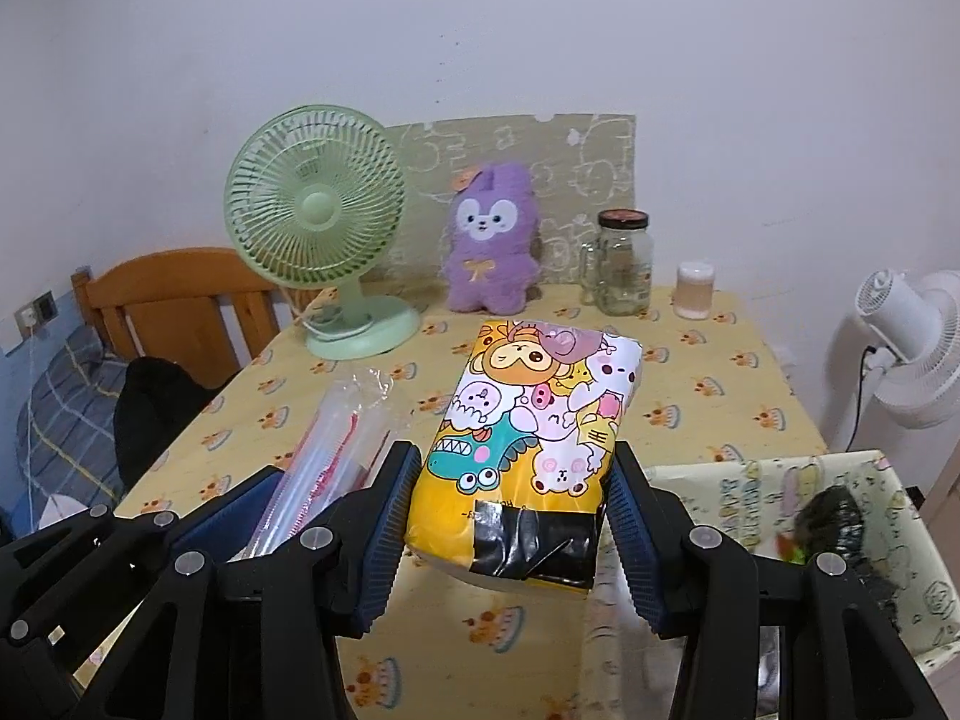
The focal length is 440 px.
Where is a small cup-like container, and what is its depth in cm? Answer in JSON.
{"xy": [693, 290], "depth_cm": 57.4}
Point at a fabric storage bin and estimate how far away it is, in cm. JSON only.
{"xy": [865, 472], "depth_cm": 20.7}
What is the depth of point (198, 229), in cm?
74.0
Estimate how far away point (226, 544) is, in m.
0.098
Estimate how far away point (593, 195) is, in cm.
65.1
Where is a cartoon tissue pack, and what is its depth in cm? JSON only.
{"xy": [527, 449], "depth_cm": 10.6}
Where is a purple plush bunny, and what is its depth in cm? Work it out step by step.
Pixel: (489, 242)
Edges: (449, 239), (534, 239)
Apparent span = 534 - 449 = 85 px
Real span: about 12.2 cm
Distance from the camera = focal length * real span / apparent span = 440 * 12.2 / 85 = 63.2 cm
